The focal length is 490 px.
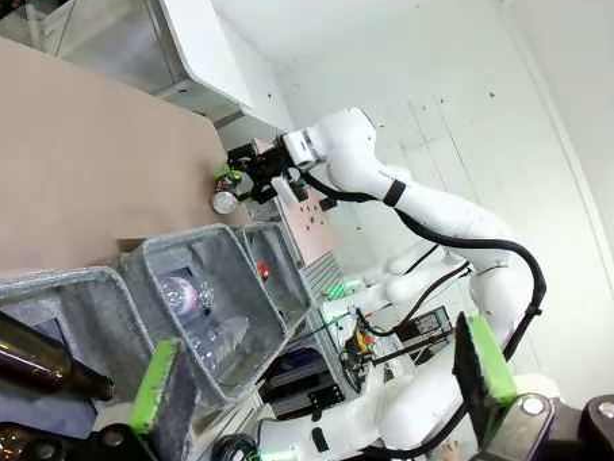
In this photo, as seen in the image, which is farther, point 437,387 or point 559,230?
point 559,230

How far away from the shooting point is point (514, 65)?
3460 mm

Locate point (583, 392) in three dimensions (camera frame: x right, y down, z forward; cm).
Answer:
(223.5, 133.2, 339.3)

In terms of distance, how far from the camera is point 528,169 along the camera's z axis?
3473 mm

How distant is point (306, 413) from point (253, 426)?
1248mm

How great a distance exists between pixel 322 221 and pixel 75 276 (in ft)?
8.39

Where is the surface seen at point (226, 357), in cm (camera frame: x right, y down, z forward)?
(-13.0, 20.7, 77.3)

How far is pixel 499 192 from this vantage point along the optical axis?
3.53 m

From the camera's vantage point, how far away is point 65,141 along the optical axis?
0.59 metres

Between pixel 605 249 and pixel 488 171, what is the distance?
111.9 cm

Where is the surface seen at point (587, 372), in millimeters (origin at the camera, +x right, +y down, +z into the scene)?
(2249, 1158, 3388)

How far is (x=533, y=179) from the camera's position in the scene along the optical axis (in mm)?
3468

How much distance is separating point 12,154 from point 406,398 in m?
0.82

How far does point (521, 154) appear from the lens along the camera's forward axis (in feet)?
11.42

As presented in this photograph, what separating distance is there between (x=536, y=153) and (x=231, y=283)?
3304 millimetres

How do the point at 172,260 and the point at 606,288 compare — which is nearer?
the point at 172,260

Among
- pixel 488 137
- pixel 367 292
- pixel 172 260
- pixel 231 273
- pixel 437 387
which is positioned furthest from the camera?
pixel 488 137

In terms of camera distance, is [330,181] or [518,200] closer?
[330,181]

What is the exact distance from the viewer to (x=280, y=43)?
3.24 metres

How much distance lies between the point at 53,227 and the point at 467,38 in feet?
12.15

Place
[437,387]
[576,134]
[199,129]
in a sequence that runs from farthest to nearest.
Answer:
[576,134] → [199,129] → [437,387]

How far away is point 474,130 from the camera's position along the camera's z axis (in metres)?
3.54

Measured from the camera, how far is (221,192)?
1016mm
